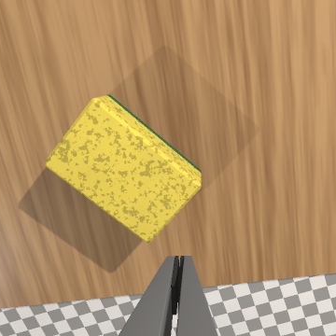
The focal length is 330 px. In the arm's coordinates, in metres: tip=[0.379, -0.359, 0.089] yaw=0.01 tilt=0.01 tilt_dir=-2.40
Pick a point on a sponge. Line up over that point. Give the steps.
Sponge: pixel (124, 167)
Where the gripper would land: (188, 196)
Gap right in the image: about -0.040 m
Gap up in the image: about 0.033 m
Image right, in the arm's axes = (cos(yaw), sin(yaw)) = (cos(0.01), sin(0.01)) = (1.000, 0.010)
Image up, in the arm's axes = (-sin(yaw), cos(yaw)) = (-0.010, 1.000)
Move = gap right * image right + gap up * image up = -0.040 * (1.000, 0.010) + 0.033 * (-0.010, 1.000) = (-0.040, 0.033) m
Goal = tip + move = (0.379, -0.359) + (-0.040, 0.033) = (0.339, -0.326) m
Length of the move = sqrt((-0.040)^2 + 0.033^2) = 0.052 m
Already lined up (within 0.02 m)? 0.052 >= 0.02, so no
